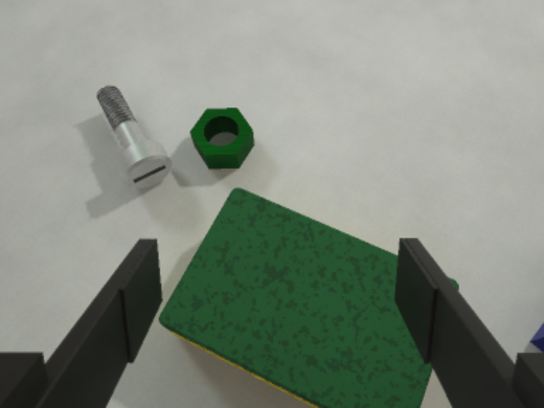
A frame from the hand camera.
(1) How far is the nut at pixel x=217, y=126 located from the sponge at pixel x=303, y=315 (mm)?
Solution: Roughly 105 mm in a straight line.
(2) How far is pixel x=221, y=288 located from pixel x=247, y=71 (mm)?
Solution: Roughly 127 mm in a straight line.
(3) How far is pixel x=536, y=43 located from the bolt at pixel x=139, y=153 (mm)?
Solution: Roughly 216 mm in a straight line.
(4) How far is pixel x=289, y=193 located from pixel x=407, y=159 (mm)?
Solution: Roughly 59 mm in a straight line.
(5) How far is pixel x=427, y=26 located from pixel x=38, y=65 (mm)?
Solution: Roughly 214 mm in a straight line.
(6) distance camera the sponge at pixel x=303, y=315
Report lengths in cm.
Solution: Roughly 16.7 cm from the viewpoint.
